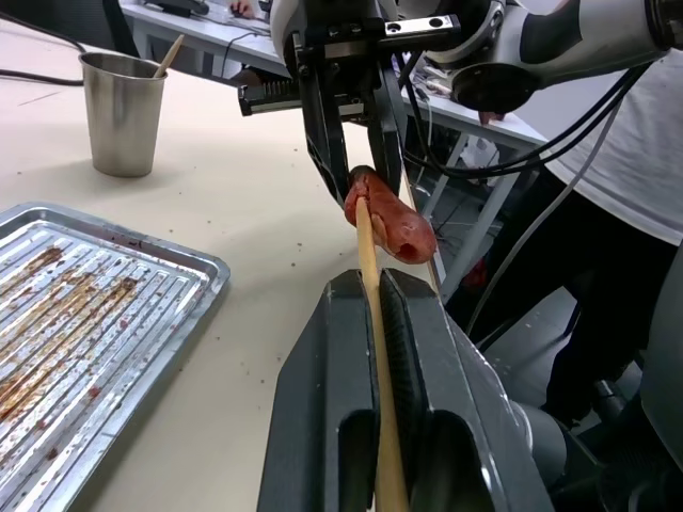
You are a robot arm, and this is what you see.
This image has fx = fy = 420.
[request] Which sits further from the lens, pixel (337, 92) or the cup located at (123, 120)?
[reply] the cup located at (123, 120)
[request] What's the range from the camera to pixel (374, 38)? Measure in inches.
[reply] 7.4in
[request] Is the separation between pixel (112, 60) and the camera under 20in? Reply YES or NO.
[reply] YES
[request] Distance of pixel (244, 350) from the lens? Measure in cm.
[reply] 22.4cm
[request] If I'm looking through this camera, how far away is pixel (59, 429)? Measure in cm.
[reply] 16.3cm
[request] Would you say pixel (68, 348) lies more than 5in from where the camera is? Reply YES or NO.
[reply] YES
